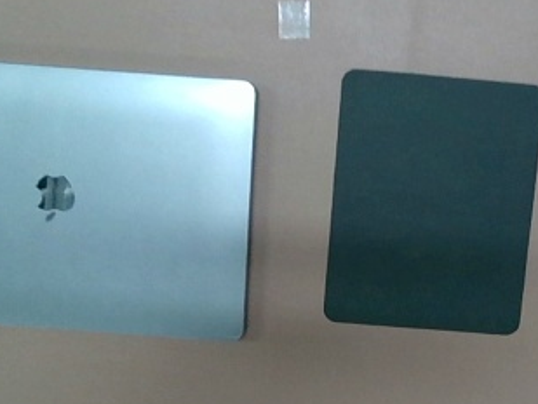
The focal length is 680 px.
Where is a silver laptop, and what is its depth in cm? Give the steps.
Position in the image: (42, 197)
Opposite edges: (46, 326), (64, 69)
Span in the image = √((64 - 46)² + (326 - 69)²) = 258 px
Actual span ≈ 20.8 cm
Distance = focal length × actual span / span in the image = 680 × 20.8 / 258 = 54.8 cm
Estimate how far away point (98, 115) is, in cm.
52.7
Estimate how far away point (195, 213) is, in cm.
53.7
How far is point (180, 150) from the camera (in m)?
0.531
